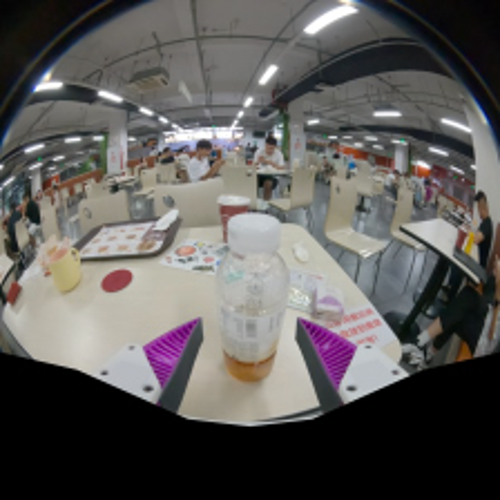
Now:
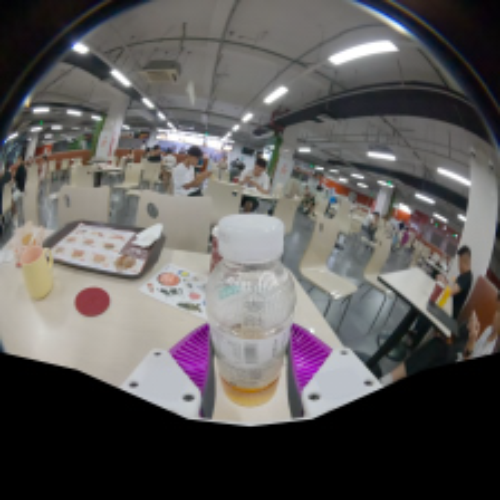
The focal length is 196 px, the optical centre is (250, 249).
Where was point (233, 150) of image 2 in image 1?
[244, 136]
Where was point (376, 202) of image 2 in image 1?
[394, 161]
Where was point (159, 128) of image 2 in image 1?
[165, 132]
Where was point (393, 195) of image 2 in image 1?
[410, 152]
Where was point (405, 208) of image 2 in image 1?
[423, 164]
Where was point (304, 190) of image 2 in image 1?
[323, 161]
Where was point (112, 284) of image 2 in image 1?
[134, 264]
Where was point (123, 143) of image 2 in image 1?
[133, 154]
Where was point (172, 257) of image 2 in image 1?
[189, 234]
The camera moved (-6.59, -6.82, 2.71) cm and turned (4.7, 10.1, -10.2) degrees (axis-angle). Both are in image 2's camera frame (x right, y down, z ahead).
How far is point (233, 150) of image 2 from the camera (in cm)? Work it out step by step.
In image 1: (244, 136)
Lens distortion: too large to triangulate
Depth: about 749.3 cm
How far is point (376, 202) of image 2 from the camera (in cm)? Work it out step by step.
In image 1: (394, 161)
Lens distortion: too large to triangulate
Depth: about 672.1 cm
